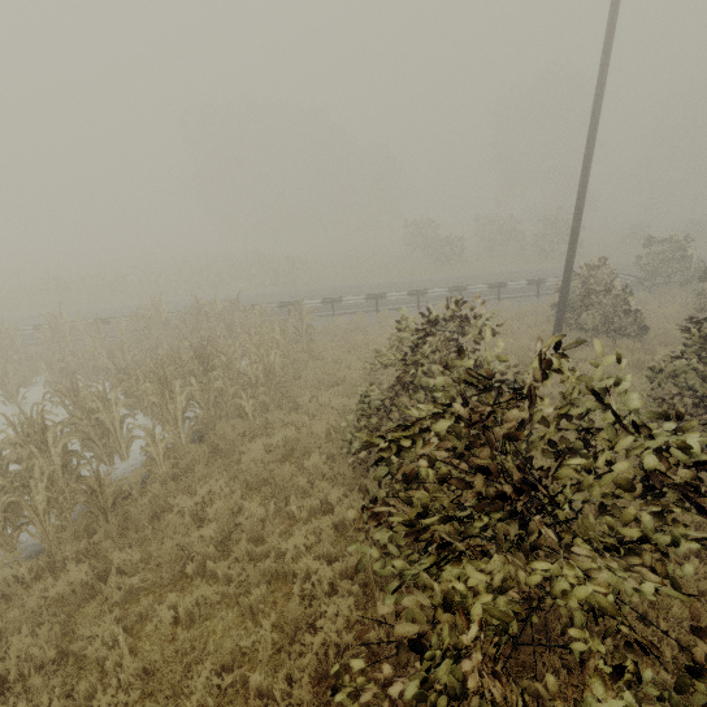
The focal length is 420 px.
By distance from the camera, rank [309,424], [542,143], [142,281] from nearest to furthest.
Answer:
1. [309,424]
2. [142,281]
3. [542,143]

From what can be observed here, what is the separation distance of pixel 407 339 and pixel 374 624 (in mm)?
4153

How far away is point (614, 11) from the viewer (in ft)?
35.3

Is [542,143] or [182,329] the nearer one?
[182,329]

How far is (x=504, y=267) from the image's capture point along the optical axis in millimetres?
30184

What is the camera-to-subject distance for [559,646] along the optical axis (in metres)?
3.80

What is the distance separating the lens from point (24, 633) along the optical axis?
182 inches

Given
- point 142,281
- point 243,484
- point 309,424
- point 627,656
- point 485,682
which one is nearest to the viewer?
point 485,682

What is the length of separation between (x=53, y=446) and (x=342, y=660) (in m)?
6.04

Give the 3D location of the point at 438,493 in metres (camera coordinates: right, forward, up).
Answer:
(0.67, 3.26, -1.10)

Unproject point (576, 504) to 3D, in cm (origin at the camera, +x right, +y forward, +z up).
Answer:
(346, 643, -236)

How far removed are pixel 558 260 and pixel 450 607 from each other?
3321cm

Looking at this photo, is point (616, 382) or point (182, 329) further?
point (182, 329)

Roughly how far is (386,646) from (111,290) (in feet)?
94.4

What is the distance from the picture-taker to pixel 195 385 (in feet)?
30.0

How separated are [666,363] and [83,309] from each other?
2621 cm

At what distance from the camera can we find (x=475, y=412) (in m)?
2.99

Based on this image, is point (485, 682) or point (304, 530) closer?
point (485, 682)

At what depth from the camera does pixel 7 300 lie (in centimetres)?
2704
